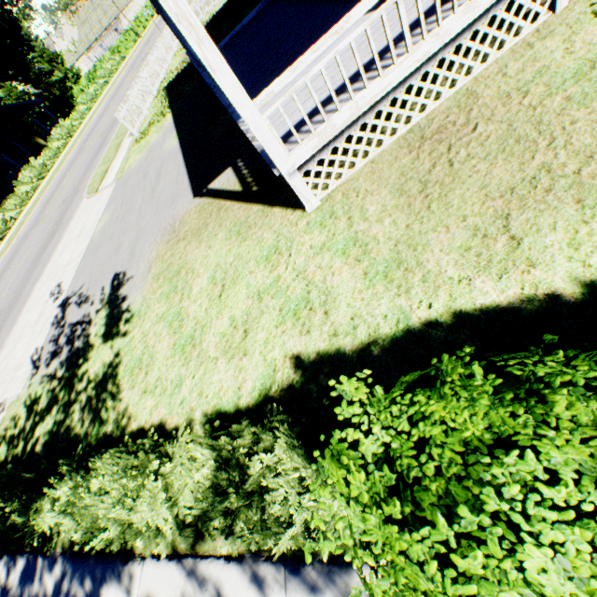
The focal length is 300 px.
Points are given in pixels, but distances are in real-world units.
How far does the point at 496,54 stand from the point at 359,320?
205 inches

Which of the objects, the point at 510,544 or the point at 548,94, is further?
the point at 548,94

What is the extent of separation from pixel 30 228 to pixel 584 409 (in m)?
27.5

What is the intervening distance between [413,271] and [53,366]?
9.71 m

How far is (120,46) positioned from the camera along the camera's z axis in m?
42.3

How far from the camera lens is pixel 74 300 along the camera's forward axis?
9844 mm

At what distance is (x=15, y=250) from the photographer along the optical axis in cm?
1898

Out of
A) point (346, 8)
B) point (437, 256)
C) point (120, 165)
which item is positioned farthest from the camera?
point (120, 165)

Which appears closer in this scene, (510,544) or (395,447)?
(510,544)

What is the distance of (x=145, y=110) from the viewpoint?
17438 millimetres

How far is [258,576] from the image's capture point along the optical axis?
10.4 ft

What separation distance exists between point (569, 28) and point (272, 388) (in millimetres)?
7075

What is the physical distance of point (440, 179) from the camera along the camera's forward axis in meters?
4.49

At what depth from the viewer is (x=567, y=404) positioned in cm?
145

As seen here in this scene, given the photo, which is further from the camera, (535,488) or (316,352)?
(316,352)

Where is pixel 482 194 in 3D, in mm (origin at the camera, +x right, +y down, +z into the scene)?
(2481, -1401, 4020)

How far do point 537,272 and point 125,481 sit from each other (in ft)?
18.3

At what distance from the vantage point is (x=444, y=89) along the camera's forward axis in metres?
5.14

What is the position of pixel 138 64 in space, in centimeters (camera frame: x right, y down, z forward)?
(-1725, -2520, 3219)

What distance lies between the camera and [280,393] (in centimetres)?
420

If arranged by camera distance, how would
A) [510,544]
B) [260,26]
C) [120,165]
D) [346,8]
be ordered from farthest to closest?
1. [120,165]
2. [260,26]
3. [346,8]
4. [510,544]

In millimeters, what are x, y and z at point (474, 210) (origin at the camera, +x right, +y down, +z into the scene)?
(2341, -1174, 3975)

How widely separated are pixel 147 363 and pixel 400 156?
6241 mm
